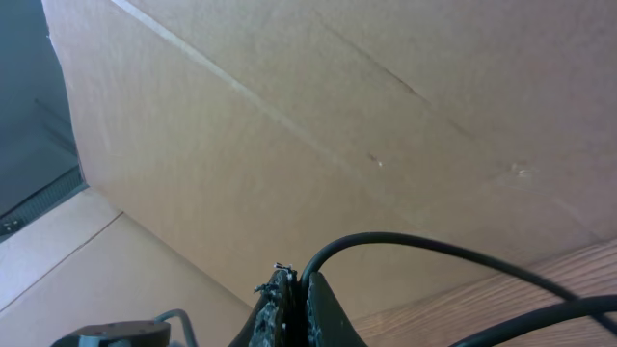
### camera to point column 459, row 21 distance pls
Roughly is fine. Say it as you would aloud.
Twenty-six centimetres

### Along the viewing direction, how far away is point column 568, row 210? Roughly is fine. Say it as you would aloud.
Thirty-two centimetres

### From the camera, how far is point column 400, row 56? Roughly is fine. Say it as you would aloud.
Thirty centimetres

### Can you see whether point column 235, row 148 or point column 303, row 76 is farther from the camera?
Point column 235, row 148

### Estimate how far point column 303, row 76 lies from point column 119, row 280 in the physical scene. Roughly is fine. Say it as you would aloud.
Eighty-eight centimetres

